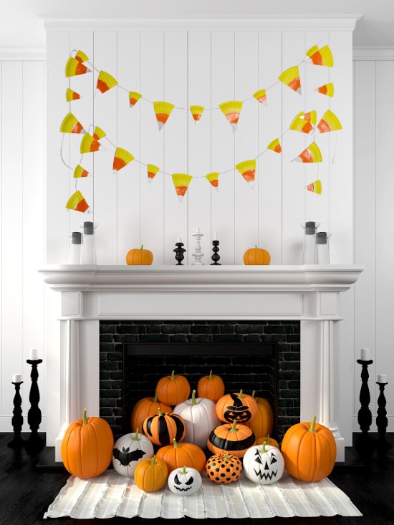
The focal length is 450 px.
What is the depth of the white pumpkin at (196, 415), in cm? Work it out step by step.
Edge pixels: (208, 399), (184, 441)
Physical size ≈ 28.3 cm
Size in pixels = sqrt((208 - 184)^2 + (441 - 399)^2) = 48 px
Distance from the camera = focal length * physical size / size in pixels = 450 * 28.3 / 48 = 265.3 cm
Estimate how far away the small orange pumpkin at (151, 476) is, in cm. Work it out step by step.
Edge pixels: (153, 456), (153, 492)
Physical size ≈ 17.9 cm
Size in pixels = 492 - 456 = 36 px
Distance from the camera = focal length * physical size / size in pixels = 450 * 17.9 / 36 = 223.7 cm
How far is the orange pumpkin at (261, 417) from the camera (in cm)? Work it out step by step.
Edge pixels: (254, 390), (270, 436)
Physical size ≈ 29.0 cm
Size in pixels = sqrt((270 - 254)^2 + (436 - 390)^2) = 49 px
Distance from the camera = focal length * physical size / size in pixels = 450 * 29.0 / 49 = 266.3 cm
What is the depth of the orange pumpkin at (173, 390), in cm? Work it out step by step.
Edge pixels: (155, 390), (190, 390)
Physical size ≈ 21.5 cm
Size in pixels = 190 - 155 = 35 px
Distance from the camera = focal length * physical size / size in pixels = 450 * 21.5 / 35 = 276.4 cm
